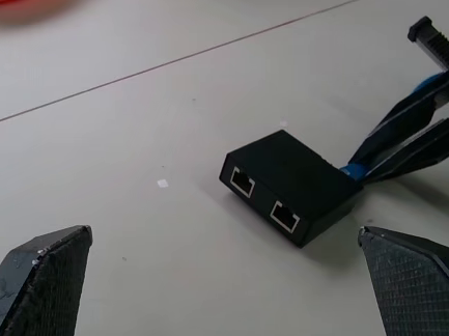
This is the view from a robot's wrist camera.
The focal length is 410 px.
estimated width of the small black box at pixel <275, 173>: 6cm
the small black box at pixel <275, 173> depth value: 20cm
